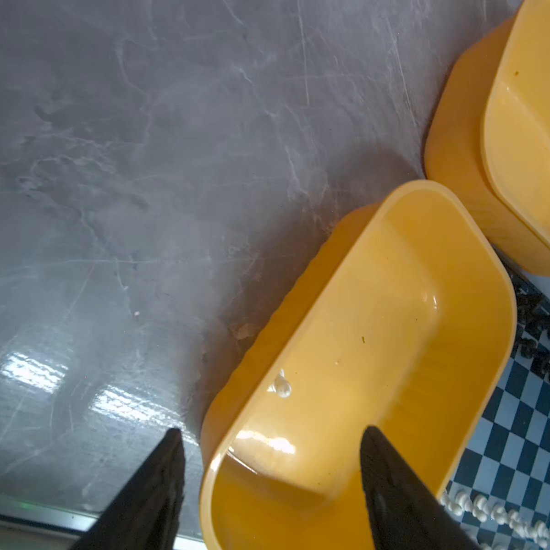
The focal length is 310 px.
For alignment with the yellow tray seen at (537, 140), is a left correction of the hand required? -> no
how far forward along the tool axis is the yellow tray seen at (537, 140) relative to the finger tips
Tell me briefly. -> It's 0.298 metres.
Looking through the wrist camera, do I go up or down to face the yellow tray seen at (537, 140) head-on? Tell me briefly. -> Up.
Identify whether the checkered board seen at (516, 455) is left or right of the gripper in the image. Tell me briefly. -> Right.
Would the checkered board remain out ahead of the end effector after it moves 0.21 metres forward? -> no
